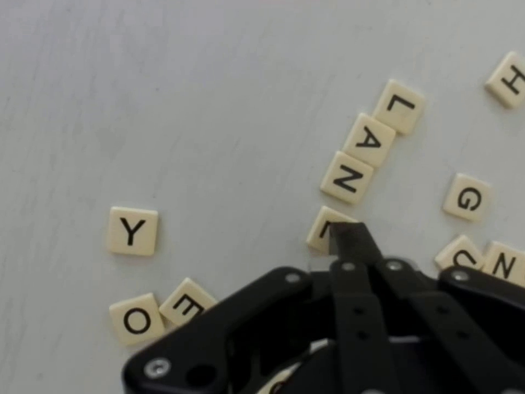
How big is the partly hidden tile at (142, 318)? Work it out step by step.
Real size ~ 1.9 cm
Endpoints: (113, 327), (159, 313)
Size in pixels = sqrt((159 - 113)**2 + (327 - 313)**2) = 48 px
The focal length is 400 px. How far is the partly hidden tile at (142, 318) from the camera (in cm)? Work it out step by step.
Distance from the camera = focal length * real size / size in pixels = 400 * 1.9 / 48 = 15.8 cm
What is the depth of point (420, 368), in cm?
8.7
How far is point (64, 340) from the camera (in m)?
0.167
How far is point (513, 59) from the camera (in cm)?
18.3
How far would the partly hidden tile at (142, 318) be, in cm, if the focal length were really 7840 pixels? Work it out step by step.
Distance from the camera = focal length * real size / size in pixels = 7840 * 1.9 / 48 = 310.3 cm
